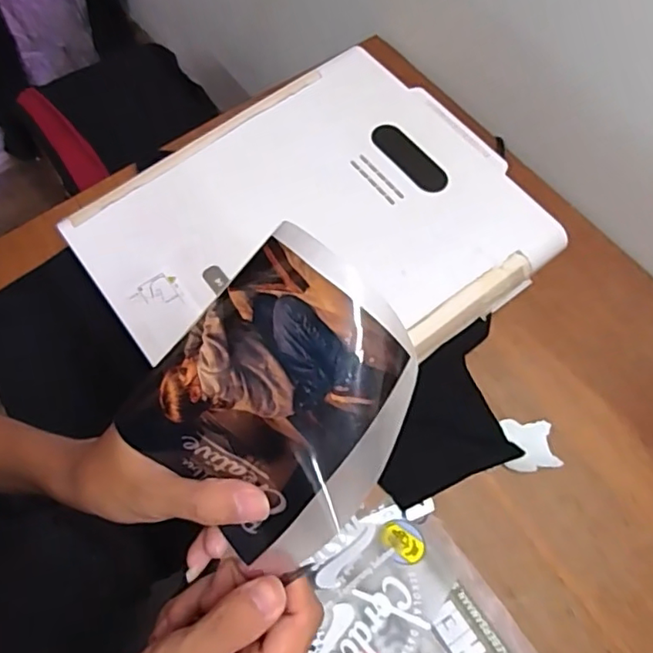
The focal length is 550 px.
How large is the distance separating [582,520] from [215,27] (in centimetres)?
175.5

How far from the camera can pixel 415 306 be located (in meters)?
0.674

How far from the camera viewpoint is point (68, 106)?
126.0 centimetres

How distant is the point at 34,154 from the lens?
1684 millimetres

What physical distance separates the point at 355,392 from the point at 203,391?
71 mm

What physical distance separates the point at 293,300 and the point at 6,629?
10.80 inches

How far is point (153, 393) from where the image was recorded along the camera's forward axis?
290mm

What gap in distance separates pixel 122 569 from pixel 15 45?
2.005m

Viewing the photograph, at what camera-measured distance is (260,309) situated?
0.254 metres

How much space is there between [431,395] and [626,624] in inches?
13.47

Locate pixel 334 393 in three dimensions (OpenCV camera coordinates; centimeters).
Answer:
(0.1, 2.9, 24.5)

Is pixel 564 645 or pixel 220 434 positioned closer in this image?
pixel 220 434

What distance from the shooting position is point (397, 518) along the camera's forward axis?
753 millimetres

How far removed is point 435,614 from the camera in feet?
2.258

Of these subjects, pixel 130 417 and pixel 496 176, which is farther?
pixel 496 176

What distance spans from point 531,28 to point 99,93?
3.067 ft

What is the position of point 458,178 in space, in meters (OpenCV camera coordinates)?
(0.161, -0.191, 0.743)

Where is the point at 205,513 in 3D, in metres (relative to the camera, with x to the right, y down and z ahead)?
(-0.057, 0.086, 0.254)

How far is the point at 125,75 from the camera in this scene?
124.5 cm

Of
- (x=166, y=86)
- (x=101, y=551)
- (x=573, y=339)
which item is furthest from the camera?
(x=166, y=86)

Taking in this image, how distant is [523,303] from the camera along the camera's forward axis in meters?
0.897

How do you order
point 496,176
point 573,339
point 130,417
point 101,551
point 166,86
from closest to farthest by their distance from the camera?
point 130,417 → point 101,551 → point 496,176 → point 573,339 → point 166,86

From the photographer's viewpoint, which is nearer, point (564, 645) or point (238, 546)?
point (238, 546)
